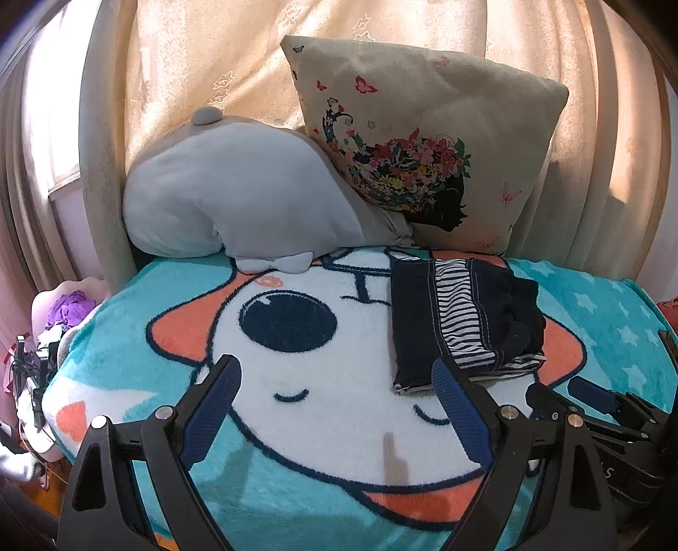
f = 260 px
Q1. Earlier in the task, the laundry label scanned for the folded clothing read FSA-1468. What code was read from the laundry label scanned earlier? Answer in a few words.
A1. The code was FSA-1468

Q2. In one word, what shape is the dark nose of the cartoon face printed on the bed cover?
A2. Oval

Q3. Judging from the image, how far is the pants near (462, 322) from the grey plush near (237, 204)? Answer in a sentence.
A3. The actual distance between the pants near (462, 322) and the grey plush near (237, 204) is close to 27.5 cm.

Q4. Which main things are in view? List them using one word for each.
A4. Pillow, plush, blanket, garment, curtain, gripper

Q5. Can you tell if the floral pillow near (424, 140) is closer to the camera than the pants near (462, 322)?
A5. no

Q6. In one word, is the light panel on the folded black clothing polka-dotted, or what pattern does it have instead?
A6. Striped

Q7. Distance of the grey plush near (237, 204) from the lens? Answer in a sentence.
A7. The grey plush near (237, 204) is at a depth of 28.9 cm.

